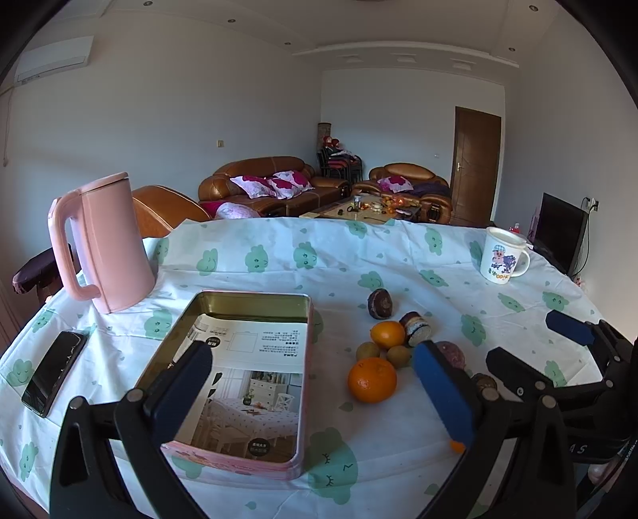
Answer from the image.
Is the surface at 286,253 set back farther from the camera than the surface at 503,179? No
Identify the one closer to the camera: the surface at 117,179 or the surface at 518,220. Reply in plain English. The surface at 117,179 is nearer the lens.
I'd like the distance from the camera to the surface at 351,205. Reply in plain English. I'd estimate 86.6 inches.
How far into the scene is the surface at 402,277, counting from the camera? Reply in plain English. Around 15.9 inches.
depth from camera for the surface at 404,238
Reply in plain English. Its depth is about 18.8 inches.
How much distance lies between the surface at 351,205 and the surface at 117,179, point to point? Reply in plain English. 82.9 inches or so.
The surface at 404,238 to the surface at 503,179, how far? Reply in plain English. About 170.2 inches apart.
